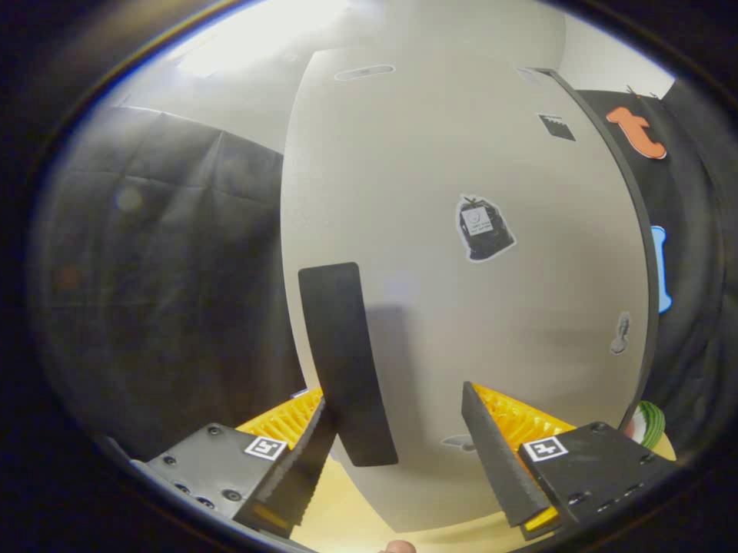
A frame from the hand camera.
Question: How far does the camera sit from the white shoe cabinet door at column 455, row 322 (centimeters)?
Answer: 14.7cm

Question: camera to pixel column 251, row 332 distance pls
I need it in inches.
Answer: 30.1in

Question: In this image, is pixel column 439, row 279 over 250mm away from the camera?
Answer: no

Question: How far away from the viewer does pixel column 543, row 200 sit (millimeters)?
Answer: 148mm

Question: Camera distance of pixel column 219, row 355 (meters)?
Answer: 0.620m

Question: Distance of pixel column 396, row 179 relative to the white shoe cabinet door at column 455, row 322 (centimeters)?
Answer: 11.9cm

